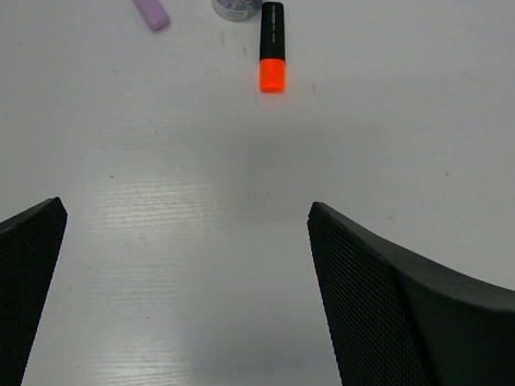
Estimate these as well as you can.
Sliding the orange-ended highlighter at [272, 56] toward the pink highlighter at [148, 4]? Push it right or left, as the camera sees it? left
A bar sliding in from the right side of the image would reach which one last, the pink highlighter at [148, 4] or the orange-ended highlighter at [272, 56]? the pink highlighter
